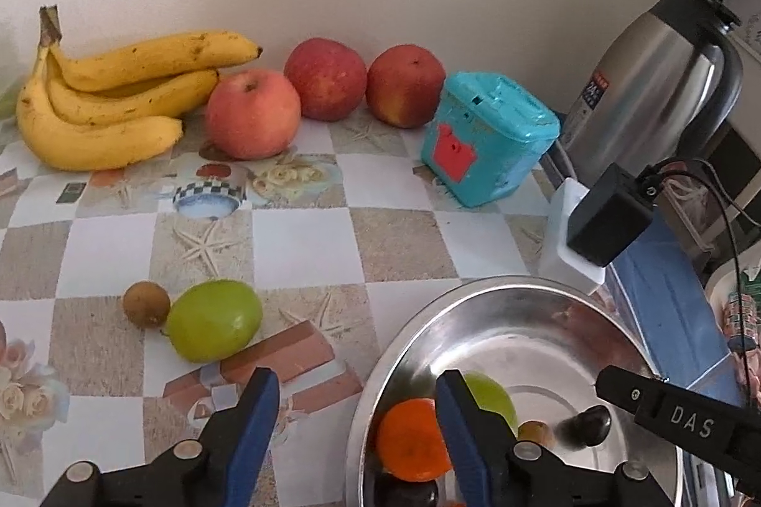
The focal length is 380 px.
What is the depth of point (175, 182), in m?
0.248
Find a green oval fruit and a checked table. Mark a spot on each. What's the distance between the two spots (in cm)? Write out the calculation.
Green oval fruit: pixel (213, 320), depth ≈ 16.8 cm
Checked table: pixel (98, 242), depth ≈ 20.9 cm
Difference in the image plane ≈ 11.0 cm
Depth difference = 20.9 − 16.8 = 4.1 cm
Distance = √(difference in the image plane² + depth difference²) = √(11.0² + 4.1²) = 11.7 cm
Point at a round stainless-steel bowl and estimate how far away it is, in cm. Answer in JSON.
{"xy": [478, 302], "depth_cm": 20.8}
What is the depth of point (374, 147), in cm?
31.1
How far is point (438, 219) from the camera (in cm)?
27.6
